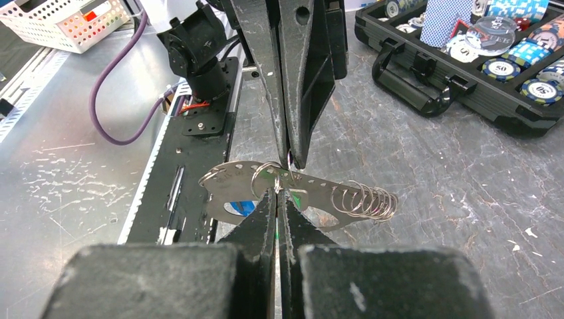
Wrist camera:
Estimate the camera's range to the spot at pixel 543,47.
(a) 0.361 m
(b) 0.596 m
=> (a)
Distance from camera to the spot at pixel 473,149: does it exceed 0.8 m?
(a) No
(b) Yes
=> (a)
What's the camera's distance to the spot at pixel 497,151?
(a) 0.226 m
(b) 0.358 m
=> (b)
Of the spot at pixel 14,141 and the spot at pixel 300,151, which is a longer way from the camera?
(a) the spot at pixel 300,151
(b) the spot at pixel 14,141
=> (b)
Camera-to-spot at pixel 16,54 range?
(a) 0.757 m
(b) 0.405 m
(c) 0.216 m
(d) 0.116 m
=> (a)
